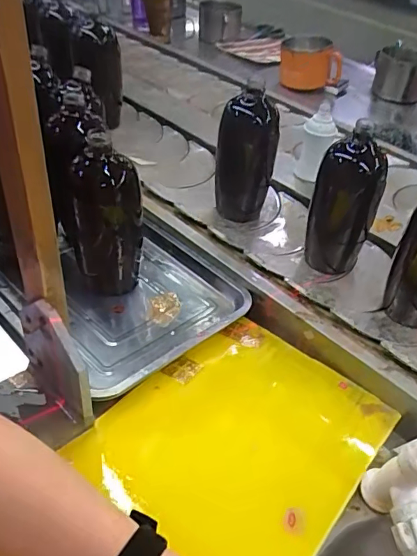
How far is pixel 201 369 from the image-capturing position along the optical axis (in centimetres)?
54.5

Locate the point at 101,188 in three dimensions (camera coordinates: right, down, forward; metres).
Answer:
(-0.120, -0.101, 0.550)

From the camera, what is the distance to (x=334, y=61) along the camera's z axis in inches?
53.68

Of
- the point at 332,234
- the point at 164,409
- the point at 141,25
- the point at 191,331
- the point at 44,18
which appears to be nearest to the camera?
the point at 164,409

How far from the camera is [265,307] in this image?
24.38 inches

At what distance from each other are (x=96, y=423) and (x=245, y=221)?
41.0cm

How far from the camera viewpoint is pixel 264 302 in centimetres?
61.6

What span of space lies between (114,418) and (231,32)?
4.889ft

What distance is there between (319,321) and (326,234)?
139 millimetres

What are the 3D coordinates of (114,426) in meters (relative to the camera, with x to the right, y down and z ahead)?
(-0.094, 0.150, 0.475)

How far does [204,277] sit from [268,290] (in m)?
0.100

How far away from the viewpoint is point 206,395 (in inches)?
20.16

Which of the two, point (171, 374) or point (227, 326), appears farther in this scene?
point (227, 326)

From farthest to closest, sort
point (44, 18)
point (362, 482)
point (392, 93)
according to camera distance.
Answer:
point (392, 93), point (44, 18), point (362, 482)

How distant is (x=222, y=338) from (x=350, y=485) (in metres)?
0.224

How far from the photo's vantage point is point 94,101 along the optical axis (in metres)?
0.718

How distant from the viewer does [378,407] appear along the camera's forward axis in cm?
52.4

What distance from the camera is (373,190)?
604mm

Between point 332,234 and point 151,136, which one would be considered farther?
point 151,136

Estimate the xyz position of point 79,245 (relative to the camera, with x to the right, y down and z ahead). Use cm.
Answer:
(-17.7, -4.3, 66.8)

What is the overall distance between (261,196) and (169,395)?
39.2 cm

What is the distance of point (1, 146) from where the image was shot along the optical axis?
34.6cm
